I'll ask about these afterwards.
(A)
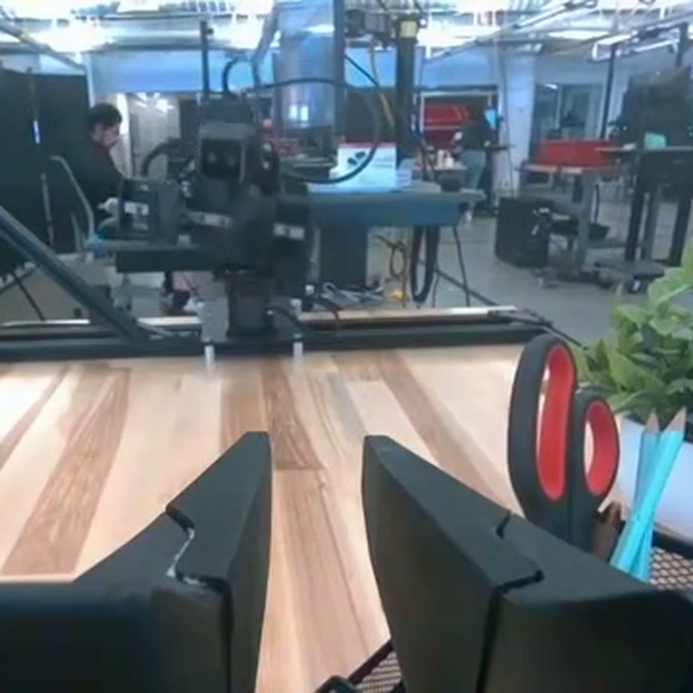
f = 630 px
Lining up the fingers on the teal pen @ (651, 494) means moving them 0.140 meters right and 0.079 meters down.
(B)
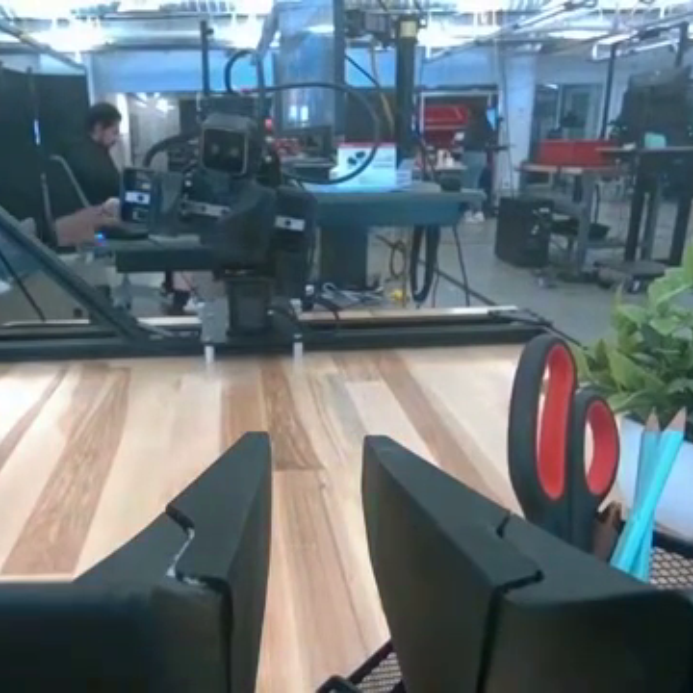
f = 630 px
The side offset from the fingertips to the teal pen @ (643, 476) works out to 0.141 meters right.
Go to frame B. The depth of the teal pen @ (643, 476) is 0.244 meters.
